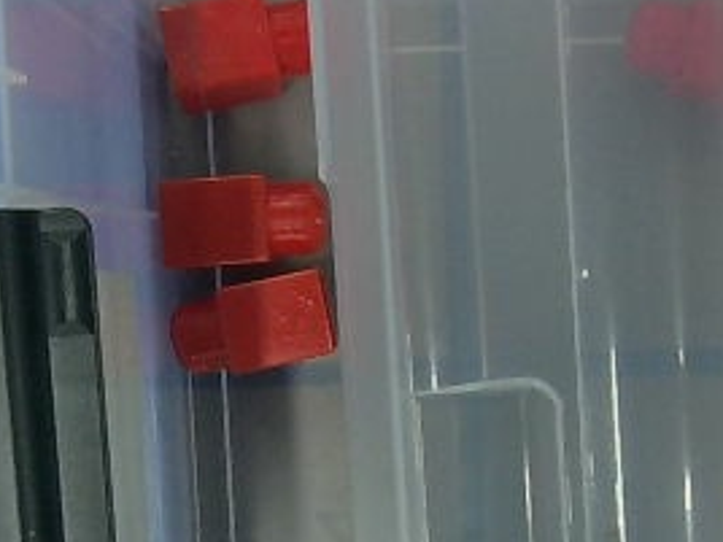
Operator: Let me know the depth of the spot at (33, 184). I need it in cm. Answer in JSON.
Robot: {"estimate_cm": 31.8}
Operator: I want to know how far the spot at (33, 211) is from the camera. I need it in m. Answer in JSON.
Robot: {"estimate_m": 0.300}
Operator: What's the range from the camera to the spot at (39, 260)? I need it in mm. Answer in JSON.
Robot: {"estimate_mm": 300}
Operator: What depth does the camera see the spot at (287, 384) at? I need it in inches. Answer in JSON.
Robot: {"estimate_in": 18.5}
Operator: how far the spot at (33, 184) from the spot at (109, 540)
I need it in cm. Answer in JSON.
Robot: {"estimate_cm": 9.2}
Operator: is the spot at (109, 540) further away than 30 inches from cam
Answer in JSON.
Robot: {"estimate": false}
